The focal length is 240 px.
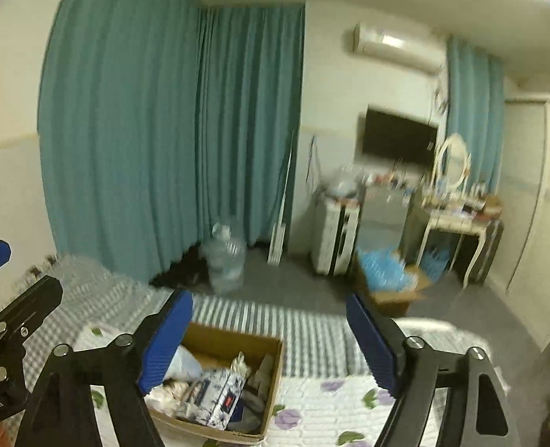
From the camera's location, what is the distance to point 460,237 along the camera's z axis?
193.4 cm

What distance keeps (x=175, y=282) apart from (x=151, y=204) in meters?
0.620

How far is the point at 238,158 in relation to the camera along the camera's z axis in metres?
2.119

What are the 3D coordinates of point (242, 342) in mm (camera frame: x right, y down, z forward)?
(-59, 214, 398)

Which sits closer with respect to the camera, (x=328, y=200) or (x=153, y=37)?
(x=153, y=37)

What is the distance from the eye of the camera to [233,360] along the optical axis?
1.416 ft

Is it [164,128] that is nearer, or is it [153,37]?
[153,37]

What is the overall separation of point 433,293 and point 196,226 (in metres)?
2.302

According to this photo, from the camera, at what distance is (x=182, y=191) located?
191.5 centimetres

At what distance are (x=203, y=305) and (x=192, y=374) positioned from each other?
0.812 ft

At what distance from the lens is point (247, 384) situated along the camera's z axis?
36.7 cm

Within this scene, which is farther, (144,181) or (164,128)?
(164,128)

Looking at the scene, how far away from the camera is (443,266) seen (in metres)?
1.767

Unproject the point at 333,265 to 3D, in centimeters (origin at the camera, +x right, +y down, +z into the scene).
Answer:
(47.6, 33.9, 189.7)

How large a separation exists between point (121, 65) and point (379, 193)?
1891 millimetres

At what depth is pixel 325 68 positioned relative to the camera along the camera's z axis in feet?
5.790

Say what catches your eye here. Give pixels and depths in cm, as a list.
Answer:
- floral pouch [213, 397]: 30.0 cm

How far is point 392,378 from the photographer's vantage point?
65mm
